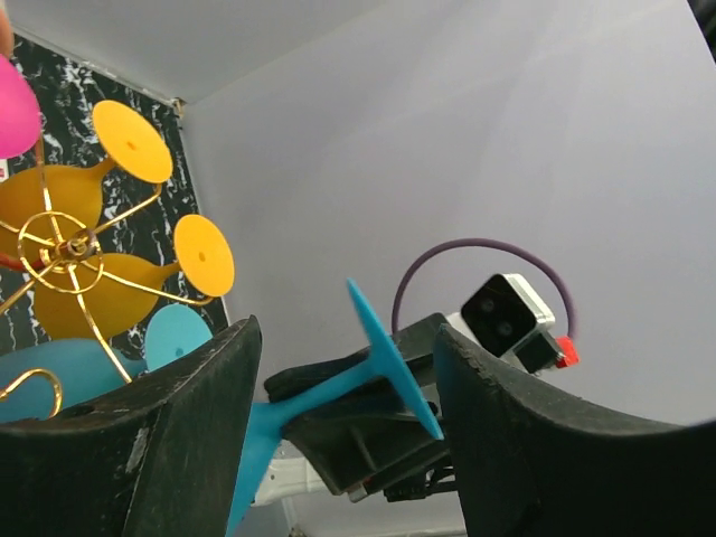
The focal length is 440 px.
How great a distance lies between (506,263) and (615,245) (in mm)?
171

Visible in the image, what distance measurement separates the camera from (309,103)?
0.921 meters

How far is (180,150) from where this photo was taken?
3.160ft

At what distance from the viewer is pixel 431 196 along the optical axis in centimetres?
81.3

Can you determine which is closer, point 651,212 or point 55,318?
point 55,318

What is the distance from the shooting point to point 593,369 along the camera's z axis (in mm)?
724

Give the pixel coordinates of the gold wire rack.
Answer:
(67, 252)

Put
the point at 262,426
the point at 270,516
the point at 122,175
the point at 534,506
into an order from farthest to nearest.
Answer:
the point at 270,516, the point at 122,175, the point at 262,426, the point at 534,506

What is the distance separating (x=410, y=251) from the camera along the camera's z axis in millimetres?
828

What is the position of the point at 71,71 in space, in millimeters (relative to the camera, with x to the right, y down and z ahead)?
(-480, -344, 743)

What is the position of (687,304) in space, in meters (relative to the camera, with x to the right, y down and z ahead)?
(0.525, 0.052, 0.672)

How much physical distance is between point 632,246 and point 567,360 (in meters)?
0.545

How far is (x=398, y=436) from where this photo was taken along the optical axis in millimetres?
219

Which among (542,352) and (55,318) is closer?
(542,352)

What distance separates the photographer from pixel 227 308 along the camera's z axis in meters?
0.958

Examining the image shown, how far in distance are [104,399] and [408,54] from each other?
89.6cm

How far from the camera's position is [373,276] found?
0.857 metres

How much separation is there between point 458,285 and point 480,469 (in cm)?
72.8
